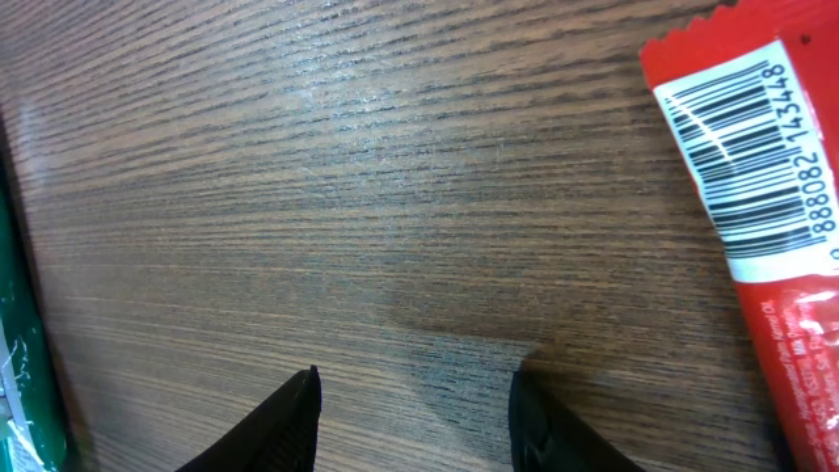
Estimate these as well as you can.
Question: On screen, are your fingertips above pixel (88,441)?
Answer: Yes.

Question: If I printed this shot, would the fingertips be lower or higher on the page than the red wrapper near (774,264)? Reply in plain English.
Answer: The fingertips are lower in the shot.

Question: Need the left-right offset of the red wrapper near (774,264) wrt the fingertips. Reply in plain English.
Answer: The side-to-side move that centers the gripper on the red wrapper near (774,264) is 5.2 cm right.

